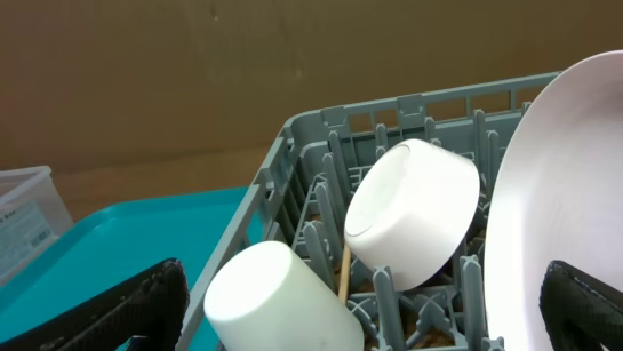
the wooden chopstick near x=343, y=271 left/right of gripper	Left.
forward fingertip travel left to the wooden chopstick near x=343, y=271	162 millimeters.
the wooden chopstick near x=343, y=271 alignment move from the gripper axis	Left 17 millimeters and down 151 millimeters.
